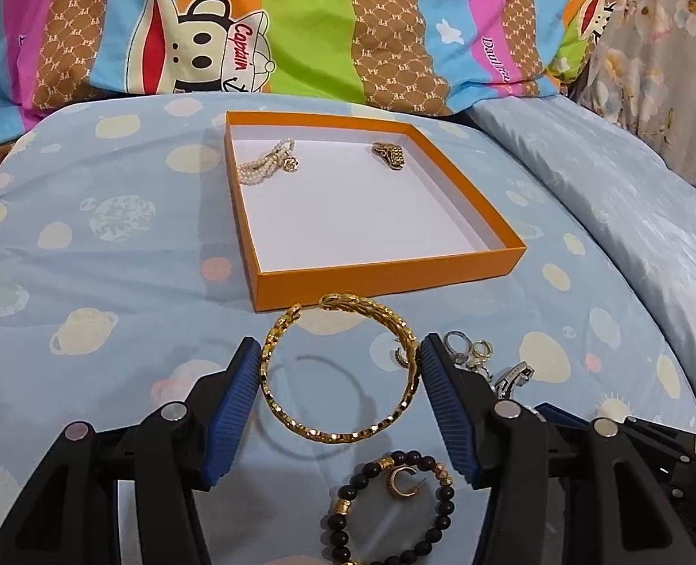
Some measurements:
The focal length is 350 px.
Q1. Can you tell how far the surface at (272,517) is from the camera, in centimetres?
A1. Maybe 12.9cm.

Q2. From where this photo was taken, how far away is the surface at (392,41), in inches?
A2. Close to 18.6in.

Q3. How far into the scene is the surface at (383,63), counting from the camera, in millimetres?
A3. It's roughly 480mm from the lens.

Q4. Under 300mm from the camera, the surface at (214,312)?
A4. yes

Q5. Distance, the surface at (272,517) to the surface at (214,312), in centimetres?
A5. 11.5cm

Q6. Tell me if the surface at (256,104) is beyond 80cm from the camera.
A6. no

